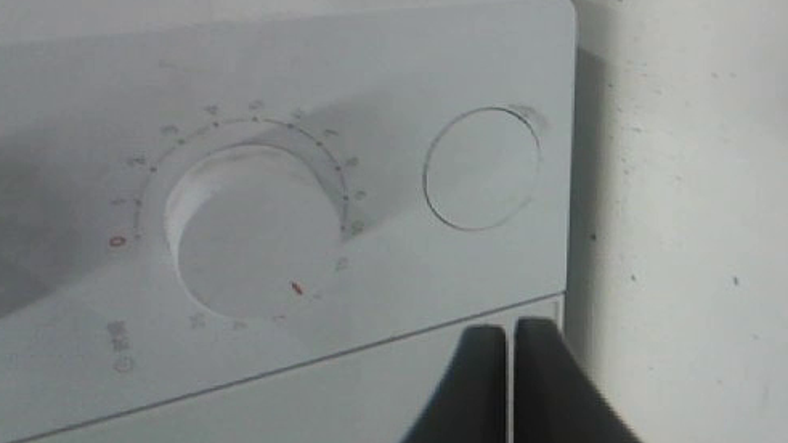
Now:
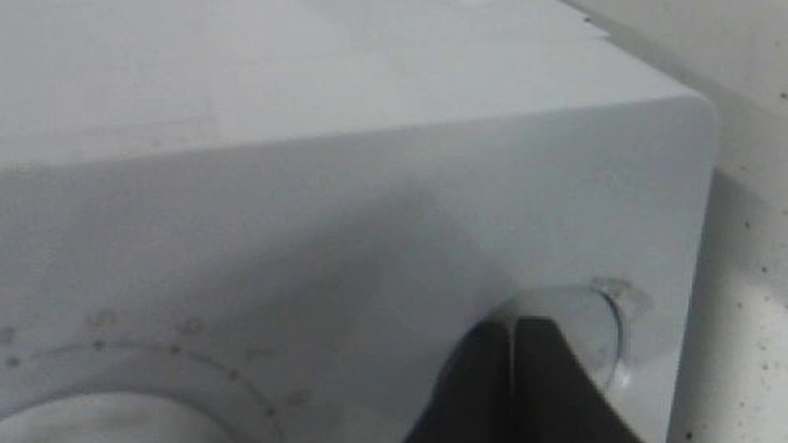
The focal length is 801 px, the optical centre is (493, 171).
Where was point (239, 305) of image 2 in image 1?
[321, 104]
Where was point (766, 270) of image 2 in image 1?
[620, 110]
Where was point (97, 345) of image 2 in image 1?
[254, 119]
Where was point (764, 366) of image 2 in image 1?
[625, 170]
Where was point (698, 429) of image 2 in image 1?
[596, 227]
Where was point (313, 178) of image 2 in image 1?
[356, 36]
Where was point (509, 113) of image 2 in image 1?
[457, 6]
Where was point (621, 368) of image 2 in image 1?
[534, 163]
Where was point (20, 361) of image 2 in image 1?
[218, 125]
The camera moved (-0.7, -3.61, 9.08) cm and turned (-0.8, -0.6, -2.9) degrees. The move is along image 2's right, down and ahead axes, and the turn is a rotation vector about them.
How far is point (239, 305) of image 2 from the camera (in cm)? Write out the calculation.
In image 1: (321, 104)
Lens distortion: small
Corrected for the turn = (321, 104) rotated by (0.8, 0.6, 2.9) degrees = (333, 84)
Parallax in y = 84 - 305 = -221 px
Pixels from centre = 84 - 171 = -87 px
Depth = (focal length * move down - pixels from centre * move ahead) / parallax = (801 * (-3.61) - (-87) * 9.08) / (-221) = (-2891.61 - (-789.96)) / (-221) = -2101.65 / (-221) = 9.5 cm
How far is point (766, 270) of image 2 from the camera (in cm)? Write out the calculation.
In image 1: (620, 110)
Lens distortion: small
Corrected for the turn = (620, 110) rotated by (0.8, 0.6, 2.9) degrees = (632, 105)
Parallax in y = 105 - 270 = -165 px
Pixels from centre = 105 - 171 = -66 px
Depth = (focal length * move down - pixels from centre * move ahead) / parallax = (801 * (-3.61) - (-66) * 9.08) / (-165) = (-2891.61 - (-599.28)) / (-165) = -2292.33 / (-165) = 13.9 cm
